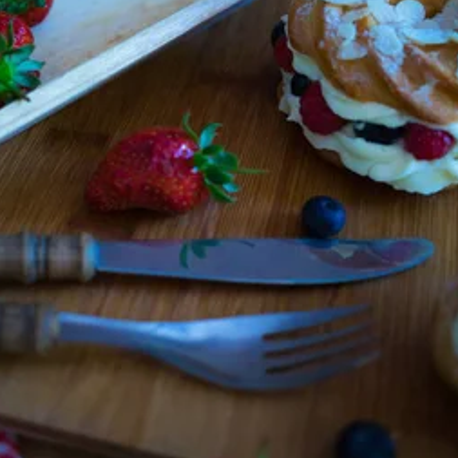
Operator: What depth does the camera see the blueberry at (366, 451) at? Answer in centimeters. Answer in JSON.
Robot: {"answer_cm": 37.6}
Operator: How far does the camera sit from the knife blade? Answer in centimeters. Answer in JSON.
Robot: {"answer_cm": 42.9}
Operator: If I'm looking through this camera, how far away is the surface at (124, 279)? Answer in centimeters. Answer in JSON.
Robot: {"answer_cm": 43.3}
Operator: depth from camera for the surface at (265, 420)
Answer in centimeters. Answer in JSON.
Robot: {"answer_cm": 39.1}
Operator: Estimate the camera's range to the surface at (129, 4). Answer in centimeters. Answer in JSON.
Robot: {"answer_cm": 53.1}
